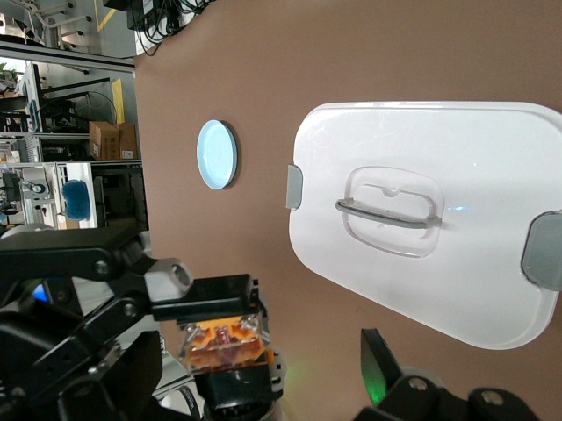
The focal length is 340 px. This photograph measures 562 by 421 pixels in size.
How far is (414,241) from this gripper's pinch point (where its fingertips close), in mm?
266

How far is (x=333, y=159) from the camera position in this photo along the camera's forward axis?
445 mm

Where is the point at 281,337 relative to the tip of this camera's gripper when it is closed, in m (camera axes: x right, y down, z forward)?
(0.007, 0.248, 0.668)

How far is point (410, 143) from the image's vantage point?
363mm

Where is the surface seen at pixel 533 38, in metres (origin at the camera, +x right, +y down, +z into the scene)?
(0.292, -0.203, 0.393)

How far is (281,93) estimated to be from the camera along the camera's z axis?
0.721 m

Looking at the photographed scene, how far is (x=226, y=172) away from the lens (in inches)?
35.81

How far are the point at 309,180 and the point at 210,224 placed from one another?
1.998ft

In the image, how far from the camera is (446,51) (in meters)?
0.465

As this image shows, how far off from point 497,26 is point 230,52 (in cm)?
60.1

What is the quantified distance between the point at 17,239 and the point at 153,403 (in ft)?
0.343

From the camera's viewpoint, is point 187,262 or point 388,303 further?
point 187,262

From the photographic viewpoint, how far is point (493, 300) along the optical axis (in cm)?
32.2

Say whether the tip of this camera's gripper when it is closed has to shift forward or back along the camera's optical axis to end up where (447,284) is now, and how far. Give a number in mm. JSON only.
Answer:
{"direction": "forward", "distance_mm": 190}

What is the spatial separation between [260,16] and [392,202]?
573 mm

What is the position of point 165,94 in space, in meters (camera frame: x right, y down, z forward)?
(-0.397, -0.397, 1.142)

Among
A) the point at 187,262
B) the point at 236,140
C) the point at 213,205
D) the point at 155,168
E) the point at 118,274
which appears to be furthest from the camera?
the point at 155,168

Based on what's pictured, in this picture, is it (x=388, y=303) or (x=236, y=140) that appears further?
(x=236, y=140)

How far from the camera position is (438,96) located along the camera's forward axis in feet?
1.577

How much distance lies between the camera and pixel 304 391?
79.4 cm

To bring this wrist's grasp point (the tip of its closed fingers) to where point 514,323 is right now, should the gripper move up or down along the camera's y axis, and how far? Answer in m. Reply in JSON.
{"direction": "down", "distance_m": 0.043}

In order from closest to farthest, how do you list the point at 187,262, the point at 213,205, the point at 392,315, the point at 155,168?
the point at 392,315
the point at 213,205
the point at 187,262
the point at 155,168

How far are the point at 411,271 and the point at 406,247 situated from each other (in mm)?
27

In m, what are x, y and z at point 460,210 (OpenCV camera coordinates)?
(0.175, -0.001, 0.334)

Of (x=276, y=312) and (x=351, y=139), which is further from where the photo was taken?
(x=276, y=312)

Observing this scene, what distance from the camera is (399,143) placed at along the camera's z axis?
372 millimetres

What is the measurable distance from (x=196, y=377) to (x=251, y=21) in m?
0.816
